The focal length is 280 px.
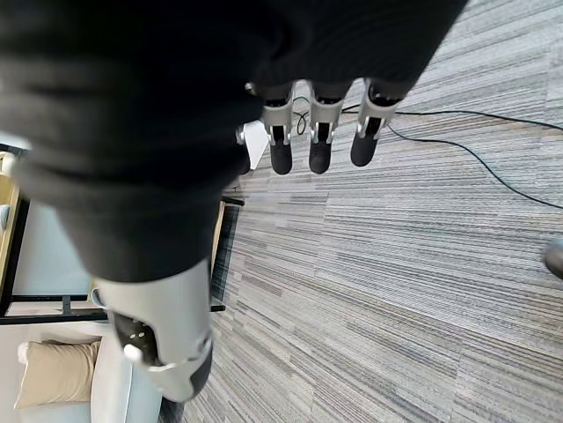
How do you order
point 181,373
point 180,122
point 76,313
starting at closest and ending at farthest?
point 180,122, point 181,373, point 76,313

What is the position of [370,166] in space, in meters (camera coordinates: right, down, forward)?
(0.305, -0.179, 0.833)

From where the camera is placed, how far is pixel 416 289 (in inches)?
26.54

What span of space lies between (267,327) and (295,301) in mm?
182

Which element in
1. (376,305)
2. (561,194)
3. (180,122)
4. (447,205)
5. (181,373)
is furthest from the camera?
(376,305)

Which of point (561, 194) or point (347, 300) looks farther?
point (347, 300)

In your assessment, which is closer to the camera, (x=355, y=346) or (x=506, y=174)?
(x=506, y=174)

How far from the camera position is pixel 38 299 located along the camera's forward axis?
1.114 m

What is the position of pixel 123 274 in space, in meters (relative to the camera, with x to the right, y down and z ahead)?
(-0.030, 0.010, 0.056)

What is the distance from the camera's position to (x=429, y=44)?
0.208 ft

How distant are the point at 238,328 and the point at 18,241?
2.890 ft

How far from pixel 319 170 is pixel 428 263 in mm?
593

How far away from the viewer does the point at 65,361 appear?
1.486 m

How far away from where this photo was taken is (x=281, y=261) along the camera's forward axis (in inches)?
42.74

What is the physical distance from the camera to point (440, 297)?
632mm

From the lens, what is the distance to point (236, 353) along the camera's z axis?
1.217m

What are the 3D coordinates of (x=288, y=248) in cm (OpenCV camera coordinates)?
(7.1, 8.4, 106.5)

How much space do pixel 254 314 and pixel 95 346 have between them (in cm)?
106.4

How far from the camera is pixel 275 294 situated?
1078 millimetres

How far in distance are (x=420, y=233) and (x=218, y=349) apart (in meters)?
1.071

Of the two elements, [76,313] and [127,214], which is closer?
[127,214]

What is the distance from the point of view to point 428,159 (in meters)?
0.702

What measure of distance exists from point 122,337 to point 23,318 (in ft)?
3.849
